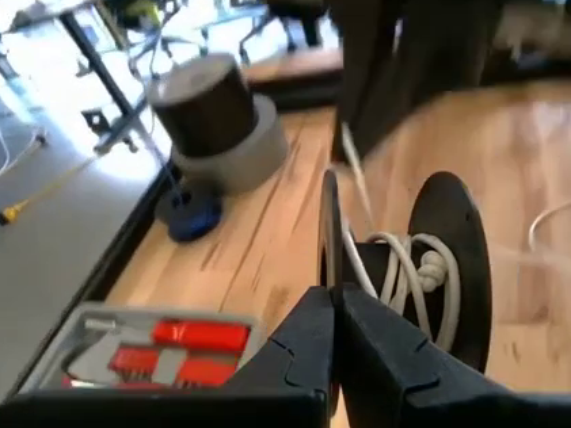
Q1. So how far away from us is the black spool near (201, 99) in this picture, in m?
A1. 0.439m, roughly.

Q2. How much jaw opening does the black spool near (201, 99) require, in m?
A2. It measures about 0.095m.

